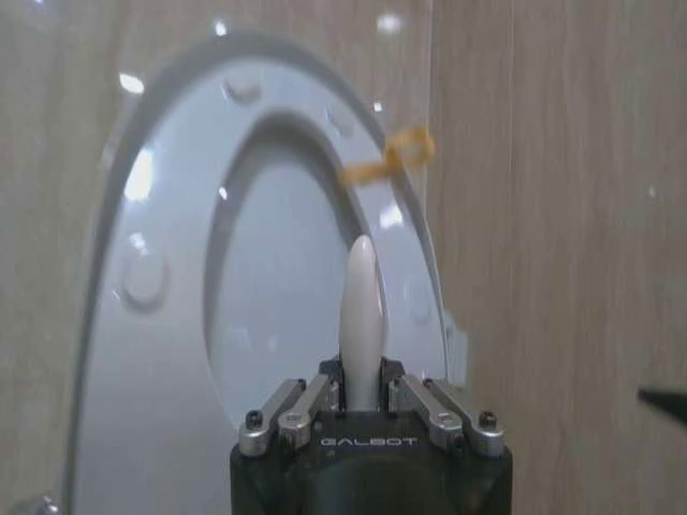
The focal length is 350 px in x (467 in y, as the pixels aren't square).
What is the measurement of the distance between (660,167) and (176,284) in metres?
0.653

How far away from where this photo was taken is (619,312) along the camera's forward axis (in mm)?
529

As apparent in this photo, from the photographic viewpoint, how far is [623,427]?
0.512 metres

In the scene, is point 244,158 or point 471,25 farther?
point 471,25

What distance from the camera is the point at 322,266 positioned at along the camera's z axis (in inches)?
17.88

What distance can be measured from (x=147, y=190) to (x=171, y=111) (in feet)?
0.284

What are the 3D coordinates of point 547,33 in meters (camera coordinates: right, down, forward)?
(0.405, -0.339, 0.682)

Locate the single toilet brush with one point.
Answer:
(361,323)

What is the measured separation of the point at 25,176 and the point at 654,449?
0.938 metres

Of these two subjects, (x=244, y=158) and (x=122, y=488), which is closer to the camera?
(x=122, y=488)

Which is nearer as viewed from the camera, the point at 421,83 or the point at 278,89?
the point at 278,89

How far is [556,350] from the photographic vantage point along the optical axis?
0.608 meters

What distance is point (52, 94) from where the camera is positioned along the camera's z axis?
20.87 inches

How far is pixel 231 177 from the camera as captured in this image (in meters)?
0.401

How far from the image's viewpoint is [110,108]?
0.568 meters

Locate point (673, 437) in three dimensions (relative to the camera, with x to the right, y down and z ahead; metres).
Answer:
(0.445, 0.178, 0.464)

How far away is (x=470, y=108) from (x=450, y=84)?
0.103m

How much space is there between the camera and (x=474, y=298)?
77.5cm
